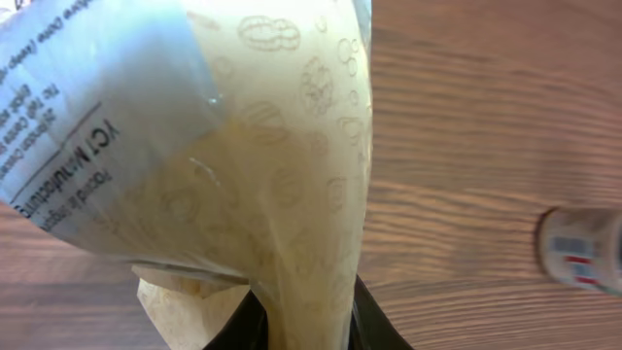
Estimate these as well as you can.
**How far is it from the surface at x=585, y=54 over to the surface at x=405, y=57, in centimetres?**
22.5 cm

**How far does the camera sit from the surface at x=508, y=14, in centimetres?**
29.5 cm

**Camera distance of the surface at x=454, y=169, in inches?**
10.1 in

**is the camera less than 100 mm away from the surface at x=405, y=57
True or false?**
False

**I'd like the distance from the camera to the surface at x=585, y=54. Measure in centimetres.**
32.6 cm

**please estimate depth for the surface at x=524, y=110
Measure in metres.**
0.290 m

